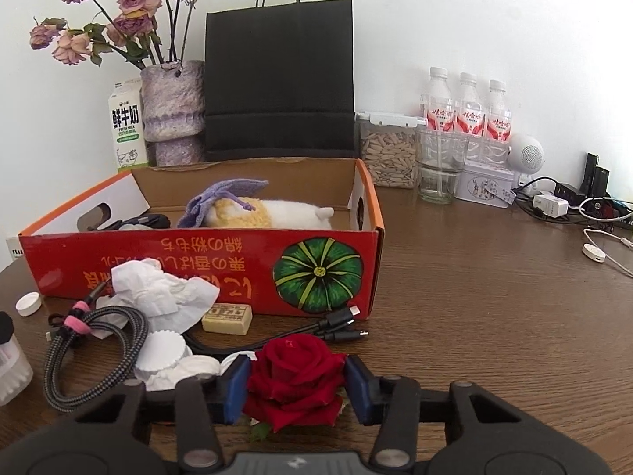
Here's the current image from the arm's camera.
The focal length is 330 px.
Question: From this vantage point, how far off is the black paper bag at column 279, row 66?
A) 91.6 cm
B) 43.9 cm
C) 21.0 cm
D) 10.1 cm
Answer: B

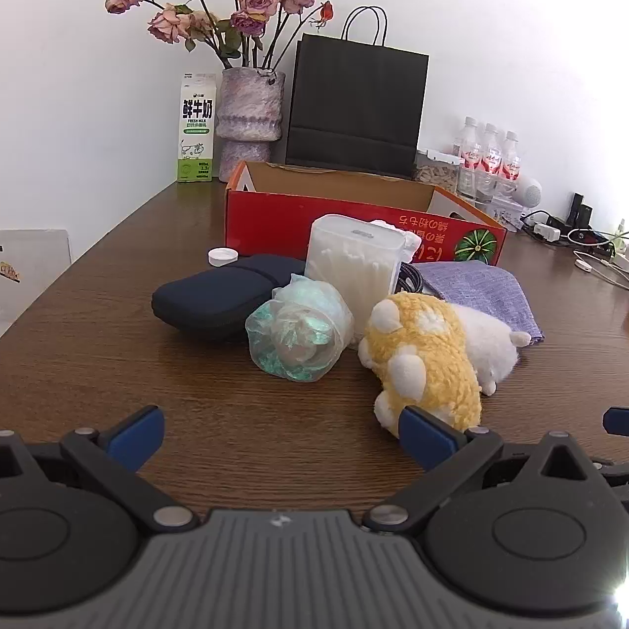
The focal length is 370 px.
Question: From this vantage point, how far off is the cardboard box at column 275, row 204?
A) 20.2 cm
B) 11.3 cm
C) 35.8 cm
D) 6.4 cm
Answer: C

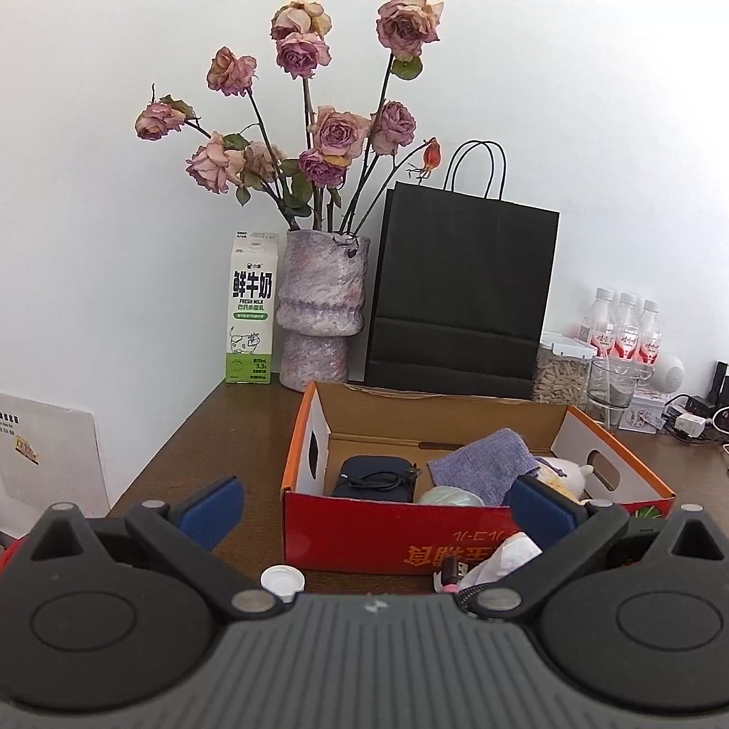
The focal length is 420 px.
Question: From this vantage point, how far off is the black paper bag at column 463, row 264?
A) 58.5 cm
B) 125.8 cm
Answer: A

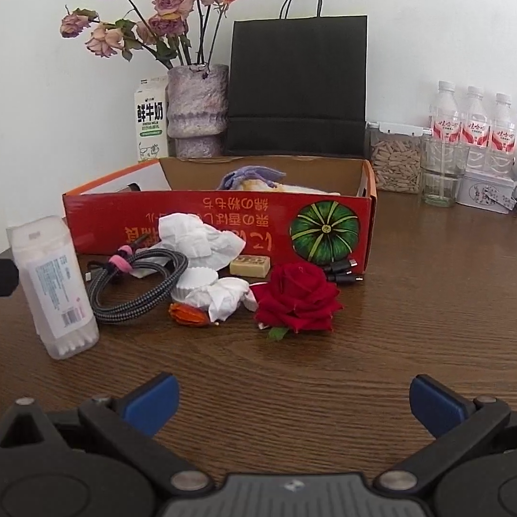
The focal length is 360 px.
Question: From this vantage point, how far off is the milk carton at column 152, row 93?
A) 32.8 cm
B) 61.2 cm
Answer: B

